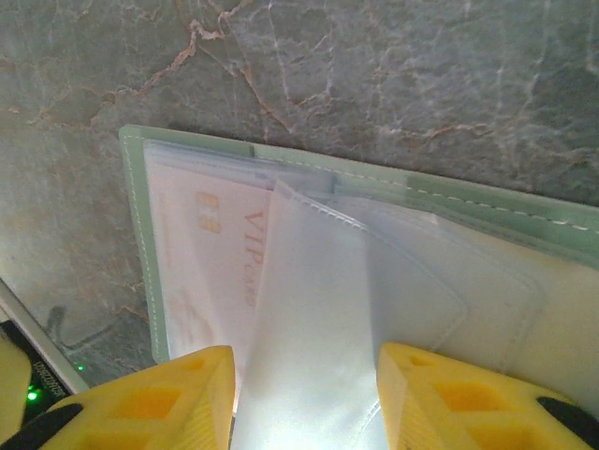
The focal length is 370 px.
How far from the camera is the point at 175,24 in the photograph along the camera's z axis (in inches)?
4.35

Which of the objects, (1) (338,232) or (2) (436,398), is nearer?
(2) (436,398)

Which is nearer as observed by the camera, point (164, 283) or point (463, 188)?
point (463, 188)

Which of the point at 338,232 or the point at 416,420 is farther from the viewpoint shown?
the point at 338,232

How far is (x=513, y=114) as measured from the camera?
6.6cm

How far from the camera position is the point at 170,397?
7.1cm

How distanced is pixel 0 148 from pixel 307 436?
26.2 cm

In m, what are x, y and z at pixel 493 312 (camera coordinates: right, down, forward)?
(0.038, 0.018, 0.072)

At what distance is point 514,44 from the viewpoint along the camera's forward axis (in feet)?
0.206

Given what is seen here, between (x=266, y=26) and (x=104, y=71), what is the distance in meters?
0.084

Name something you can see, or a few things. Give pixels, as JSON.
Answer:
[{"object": "raised clear sleeve", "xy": [309, 309]}]

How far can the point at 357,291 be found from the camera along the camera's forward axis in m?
0.087

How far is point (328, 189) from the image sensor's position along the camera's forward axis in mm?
89

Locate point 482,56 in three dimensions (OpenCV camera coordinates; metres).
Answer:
(0.033, -0.030, 0.066)

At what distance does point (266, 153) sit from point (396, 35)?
0.045 meters

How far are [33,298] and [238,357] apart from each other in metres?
0.255

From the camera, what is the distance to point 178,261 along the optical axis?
12.2 centimetres

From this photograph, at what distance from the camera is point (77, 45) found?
147 mm
